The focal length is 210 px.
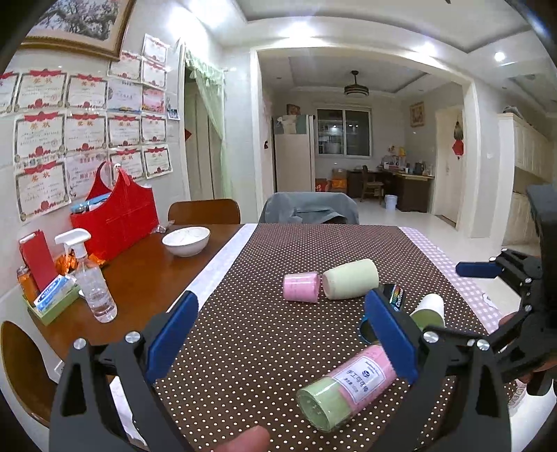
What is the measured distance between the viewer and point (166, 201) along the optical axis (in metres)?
1.32

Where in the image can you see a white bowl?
[186,241]

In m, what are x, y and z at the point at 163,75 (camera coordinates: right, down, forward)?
(-0.839, -1.127, 1.067)

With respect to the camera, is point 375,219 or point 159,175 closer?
point 159,175

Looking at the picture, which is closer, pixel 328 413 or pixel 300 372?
pixel 328 413

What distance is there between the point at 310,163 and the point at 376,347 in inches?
154.79

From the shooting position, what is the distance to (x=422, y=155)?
11.705 ft

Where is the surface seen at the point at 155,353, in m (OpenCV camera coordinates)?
(-0.049, 0.048, 0.065)

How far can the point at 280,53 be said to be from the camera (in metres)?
2.07

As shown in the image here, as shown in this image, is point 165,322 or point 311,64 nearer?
point 165,322

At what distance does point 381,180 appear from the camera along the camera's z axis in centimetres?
434.0

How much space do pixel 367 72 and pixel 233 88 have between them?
2.63 meters

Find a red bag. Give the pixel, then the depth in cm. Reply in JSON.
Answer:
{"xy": [114, 216], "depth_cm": 64.5}

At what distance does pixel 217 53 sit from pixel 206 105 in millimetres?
881

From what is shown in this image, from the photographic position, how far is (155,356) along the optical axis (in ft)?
0.21

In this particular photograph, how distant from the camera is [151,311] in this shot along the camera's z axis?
376mm

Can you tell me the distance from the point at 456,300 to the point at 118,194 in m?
1.12

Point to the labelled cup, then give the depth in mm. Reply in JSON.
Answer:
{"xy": [345, 384], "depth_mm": 176}

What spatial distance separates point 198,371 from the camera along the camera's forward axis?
0.25m

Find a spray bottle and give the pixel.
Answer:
(92, 278)

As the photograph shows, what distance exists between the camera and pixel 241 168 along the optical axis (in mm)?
2454
